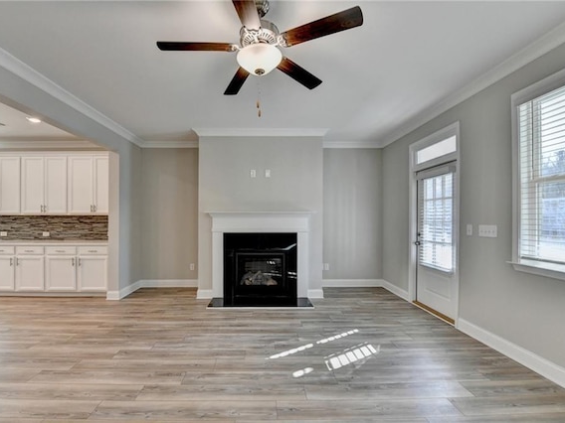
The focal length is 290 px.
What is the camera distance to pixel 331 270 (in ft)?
17.8

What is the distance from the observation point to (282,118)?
4.15 meters

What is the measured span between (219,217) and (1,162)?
3.95m

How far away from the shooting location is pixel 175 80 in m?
2.97

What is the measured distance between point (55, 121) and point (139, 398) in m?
3.01

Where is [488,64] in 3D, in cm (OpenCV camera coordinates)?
(190, -136, 277)

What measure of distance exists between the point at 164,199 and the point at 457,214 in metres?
4.59

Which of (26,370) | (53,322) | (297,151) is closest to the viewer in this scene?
(26,370)

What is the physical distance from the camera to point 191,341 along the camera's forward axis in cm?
304

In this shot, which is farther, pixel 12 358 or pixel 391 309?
pixel 391 309

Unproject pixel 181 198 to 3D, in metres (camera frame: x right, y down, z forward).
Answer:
(-1.87, -0.25, 5.34)

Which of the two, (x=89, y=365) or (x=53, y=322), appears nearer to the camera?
(x=89, y=365)

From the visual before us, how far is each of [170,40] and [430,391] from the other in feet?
11.1

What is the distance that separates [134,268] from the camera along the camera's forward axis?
201 inches

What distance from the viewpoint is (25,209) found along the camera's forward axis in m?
4.87

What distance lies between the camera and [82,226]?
522 cm

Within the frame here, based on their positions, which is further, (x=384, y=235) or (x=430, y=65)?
(x=384, y=235)

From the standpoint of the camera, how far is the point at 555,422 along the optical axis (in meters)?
1.89

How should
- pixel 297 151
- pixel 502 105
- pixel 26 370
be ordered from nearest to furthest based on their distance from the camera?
pixel 26 370 → pixel 502 105 → pixel 297 151

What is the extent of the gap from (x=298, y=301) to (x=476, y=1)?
3824 mm

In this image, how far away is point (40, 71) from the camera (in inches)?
108

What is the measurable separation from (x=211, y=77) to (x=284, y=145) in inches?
77.6

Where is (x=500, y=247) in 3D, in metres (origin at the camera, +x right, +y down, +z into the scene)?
(2.08, 0.35, 2.87)
